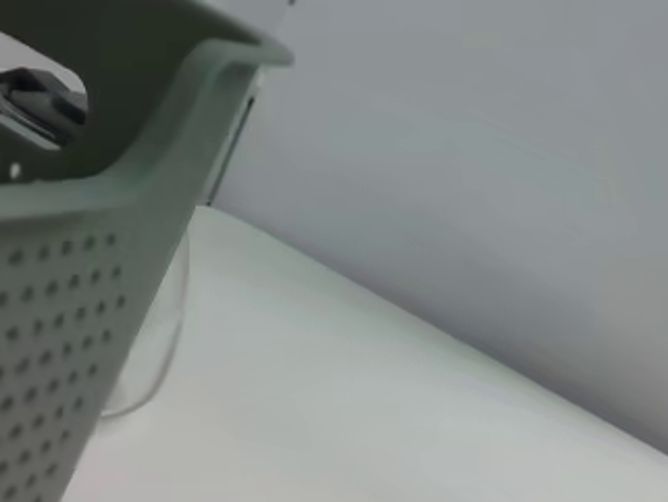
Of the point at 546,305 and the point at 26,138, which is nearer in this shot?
the point at 26,138

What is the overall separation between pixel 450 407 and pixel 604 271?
20.1cm

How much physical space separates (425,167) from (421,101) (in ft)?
0.161

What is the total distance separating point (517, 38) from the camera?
2.950ft

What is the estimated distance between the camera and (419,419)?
2.346 feet

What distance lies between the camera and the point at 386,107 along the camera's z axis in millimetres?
933

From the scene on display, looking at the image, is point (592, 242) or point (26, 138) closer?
point (26, 138)

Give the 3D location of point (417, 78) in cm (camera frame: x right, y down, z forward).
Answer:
(6.1, -12.7, 92.3)

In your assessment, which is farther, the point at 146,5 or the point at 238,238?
the point at 238,238

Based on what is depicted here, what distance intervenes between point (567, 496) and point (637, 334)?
0.225 m

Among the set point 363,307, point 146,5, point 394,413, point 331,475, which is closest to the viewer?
point 146,5

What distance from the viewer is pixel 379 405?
0.709 meters

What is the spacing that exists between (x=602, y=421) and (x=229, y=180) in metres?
0.330

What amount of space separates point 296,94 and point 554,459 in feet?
1.149

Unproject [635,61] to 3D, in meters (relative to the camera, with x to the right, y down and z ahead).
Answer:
(0.209, -0.131, 0.877)

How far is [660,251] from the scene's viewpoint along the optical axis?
0.885 metres

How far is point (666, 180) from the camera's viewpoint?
2.883ft

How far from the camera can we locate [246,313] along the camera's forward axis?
761 millimetres

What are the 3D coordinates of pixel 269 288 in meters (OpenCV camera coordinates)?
(-0.042, 0.025, 0.831)

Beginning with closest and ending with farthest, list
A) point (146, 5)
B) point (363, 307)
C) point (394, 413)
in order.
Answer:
point (146, 5) → point (394, 413) → point (363, 307)

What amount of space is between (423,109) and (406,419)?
0.968ft

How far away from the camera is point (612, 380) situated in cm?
90.5

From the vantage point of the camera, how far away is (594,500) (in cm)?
71.2
